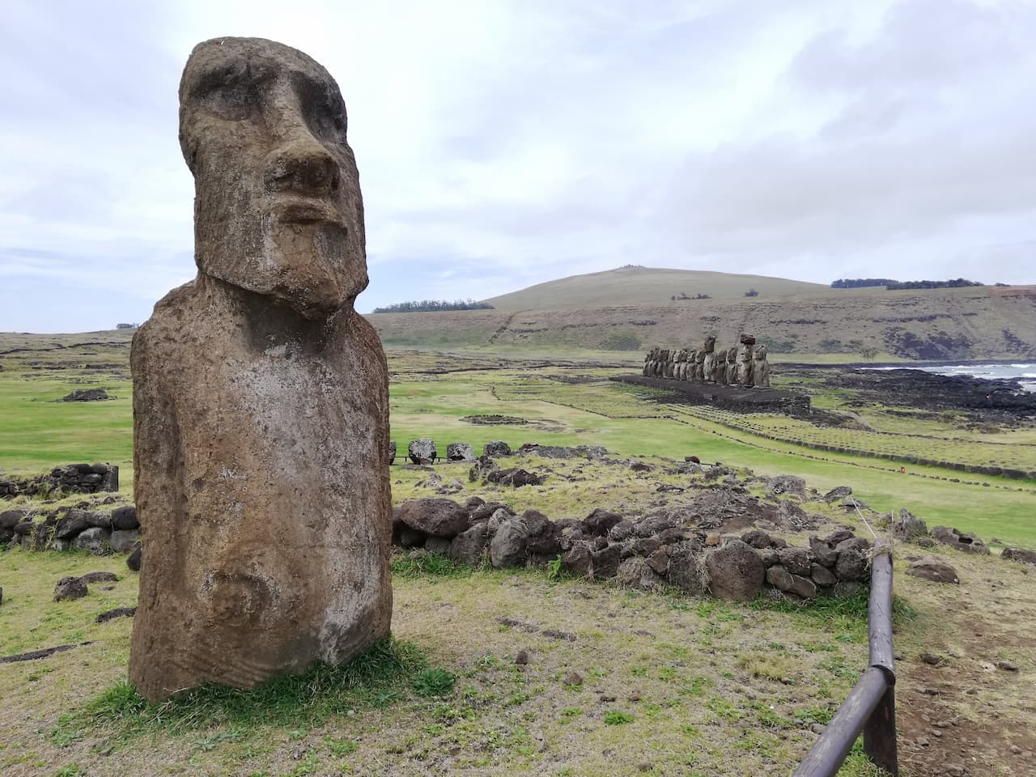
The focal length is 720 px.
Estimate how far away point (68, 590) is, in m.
8.445
